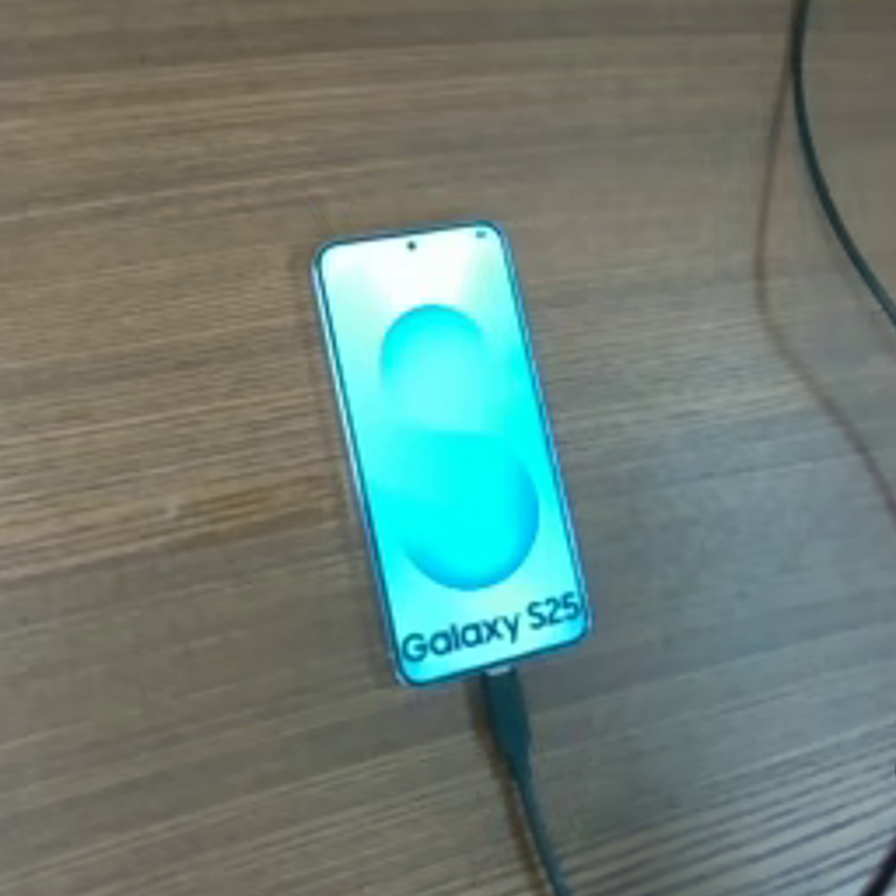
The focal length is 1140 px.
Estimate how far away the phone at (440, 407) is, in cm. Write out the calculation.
True span: about 14.4 cm
Endpoints: (402, 237), (498, 664)
Span in the image = sqrt((498 - 402)^2 + (664 - 237)^2) = 438 px
Depth = focal length * true span / span in the image = 1140 * 14.4 / 438 = 37.5 cm
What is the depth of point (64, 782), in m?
0.329
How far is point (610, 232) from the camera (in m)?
0.422
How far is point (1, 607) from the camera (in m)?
0.333
